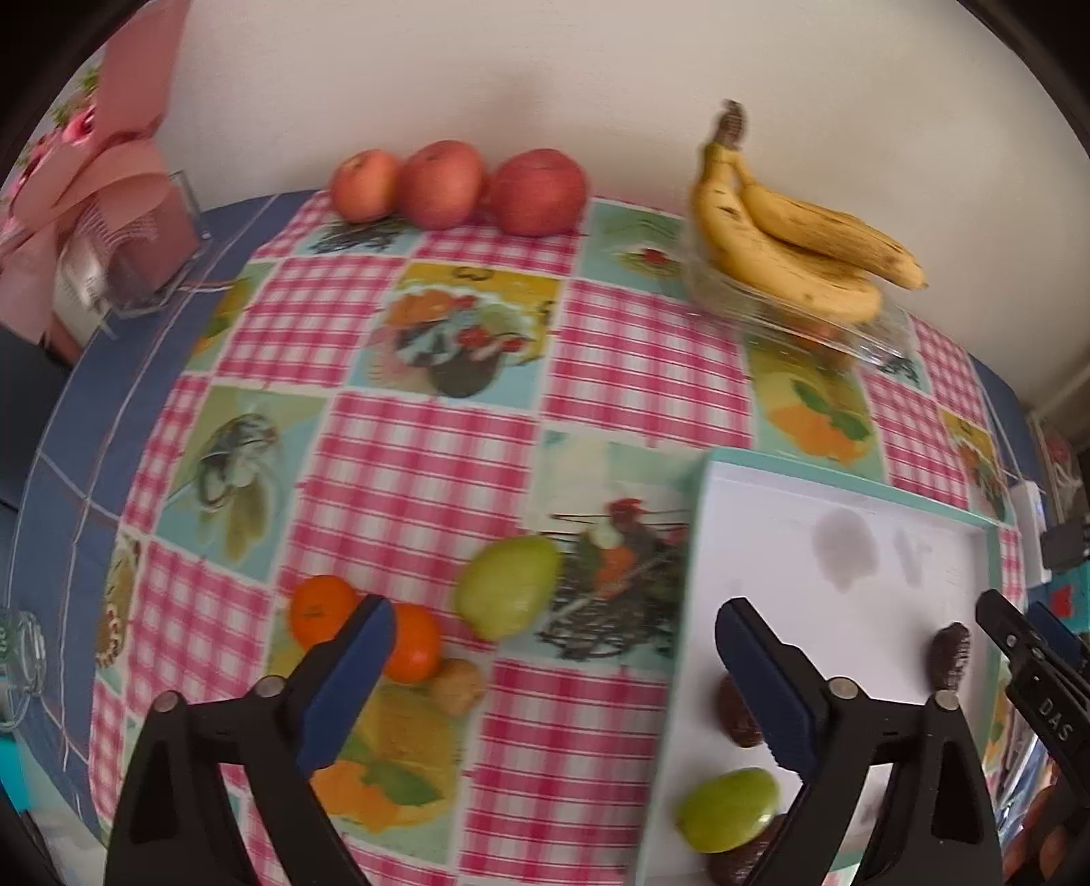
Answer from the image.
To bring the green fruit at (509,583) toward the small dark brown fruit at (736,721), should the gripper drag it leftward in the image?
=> no
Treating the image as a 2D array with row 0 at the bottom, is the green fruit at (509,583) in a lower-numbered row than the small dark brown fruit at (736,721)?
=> no
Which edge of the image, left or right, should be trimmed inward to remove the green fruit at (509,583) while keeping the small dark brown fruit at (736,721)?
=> left
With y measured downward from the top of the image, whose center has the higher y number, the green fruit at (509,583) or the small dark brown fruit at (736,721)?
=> the small dark brown fruit
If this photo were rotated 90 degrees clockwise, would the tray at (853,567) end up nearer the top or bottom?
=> bottom
